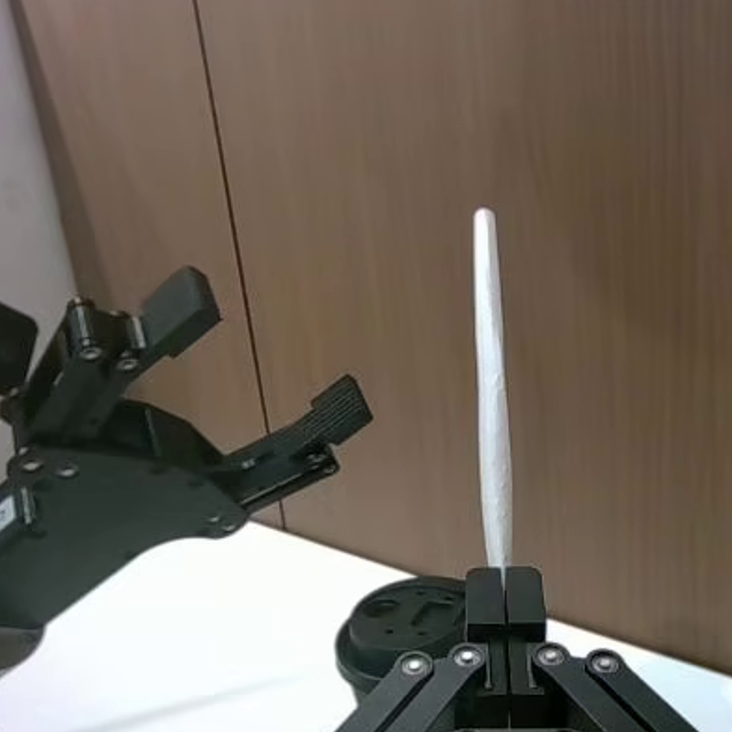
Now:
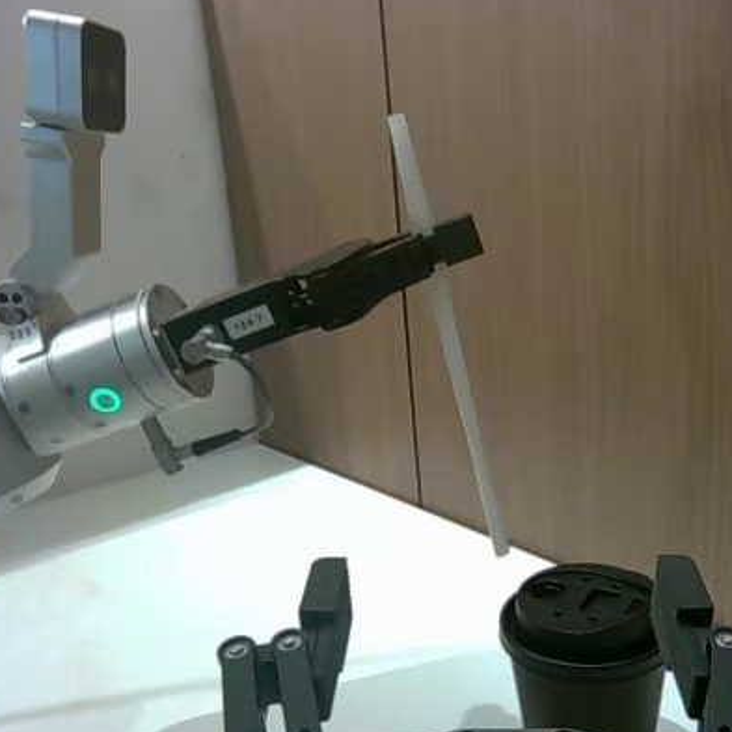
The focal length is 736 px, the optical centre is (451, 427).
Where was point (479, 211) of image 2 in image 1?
[312, 230]
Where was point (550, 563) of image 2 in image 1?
[406, 576]
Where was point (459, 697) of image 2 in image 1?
[316, 724]
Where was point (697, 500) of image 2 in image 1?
[539, 503]
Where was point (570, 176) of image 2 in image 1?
[395, 193]
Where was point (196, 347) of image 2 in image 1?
moved
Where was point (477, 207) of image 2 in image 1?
[310, 226]
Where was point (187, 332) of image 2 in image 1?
moved
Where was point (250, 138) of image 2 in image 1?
[78, 159]
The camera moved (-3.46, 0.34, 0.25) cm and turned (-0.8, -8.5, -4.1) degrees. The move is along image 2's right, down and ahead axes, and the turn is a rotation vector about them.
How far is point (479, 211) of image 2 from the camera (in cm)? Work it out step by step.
Same point in image 1: (312, 230)
Lens distortion: small
Without the rotation = (312, 230) rotated by (0.8, 8.5, 4.1) degrees = (437, 217)
Parallax in x = 437 - 479 = -42 px
Pixels from centre = 437 - 451 = -14 px
Depth = (focal length × move right - pixels from centre × move ahead) / parallax = (736 × (-3.46) - (-14) × 0.25) / (-42) = (-2546.56 - (-3.5)) / (-42) = -2543.06 / (-42) = 60.5 cm
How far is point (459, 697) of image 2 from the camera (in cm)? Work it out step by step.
Same point in image 1: (316, 724)
Lens distortion: small
Without the rotation = (316, 724) rotated by (0.8, 8.5, 4.1) degrees = (407, 701)
Parallax in x = 407 - 459 = -52 px
Pixels from centre = 407 - 451 = -44 px
Depth = (focal length × move right - pixels from centre × move ahead) / parallax = (736 × (-3.46) - (-44) × 0.25) / (-52) = (-2546.56 - (-11)) / (-52) = -2535.56 / (-52) = 48.8 cm
